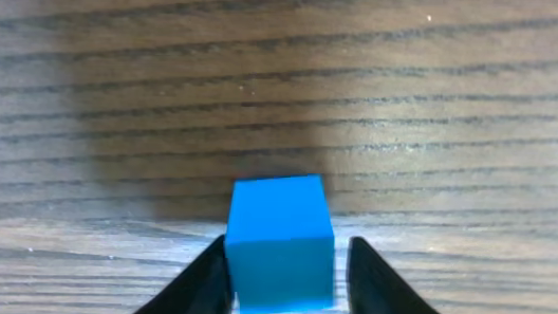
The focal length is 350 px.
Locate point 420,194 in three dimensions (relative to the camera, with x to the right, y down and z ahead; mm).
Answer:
(44, 12, 107)

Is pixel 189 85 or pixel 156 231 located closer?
pixel 189 85

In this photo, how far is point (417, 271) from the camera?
0.402ft

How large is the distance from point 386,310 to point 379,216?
0.050 metres

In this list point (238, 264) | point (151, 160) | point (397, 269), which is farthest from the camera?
point (397, 269)

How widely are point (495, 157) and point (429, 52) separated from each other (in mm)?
40

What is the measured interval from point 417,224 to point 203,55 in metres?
0.084

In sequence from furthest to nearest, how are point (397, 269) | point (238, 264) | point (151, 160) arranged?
point (397, 269) > point (151, 160) > point (238, 264)

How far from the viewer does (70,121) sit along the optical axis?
0.095 m

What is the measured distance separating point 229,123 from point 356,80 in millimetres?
36

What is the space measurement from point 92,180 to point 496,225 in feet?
0.422

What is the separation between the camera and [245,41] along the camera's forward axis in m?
0.086

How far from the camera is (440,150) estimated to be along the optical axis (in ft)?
0.330

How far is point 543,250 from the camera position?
12.1cm

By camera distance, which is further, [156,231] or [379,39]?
[156,231]

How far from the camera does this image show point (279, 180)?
10.1 cm

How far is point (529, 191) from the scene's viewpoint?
10.8 centimetres

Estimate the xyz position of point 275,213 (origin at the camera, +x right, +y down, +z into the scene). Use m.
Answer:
(-0.001, 0.014, 0.087)

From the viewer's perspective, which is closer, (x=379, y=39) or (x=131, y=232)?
(x=379, y=39)

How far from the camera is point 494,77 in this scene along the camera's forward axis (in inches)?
3.60

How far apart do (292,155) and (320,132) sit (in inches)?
0.42

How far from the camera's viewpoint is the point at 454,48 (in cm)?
8.8

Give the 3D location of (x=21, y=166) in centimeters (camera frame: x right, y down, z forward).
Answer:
(-7.2, 0.3, 9.9)
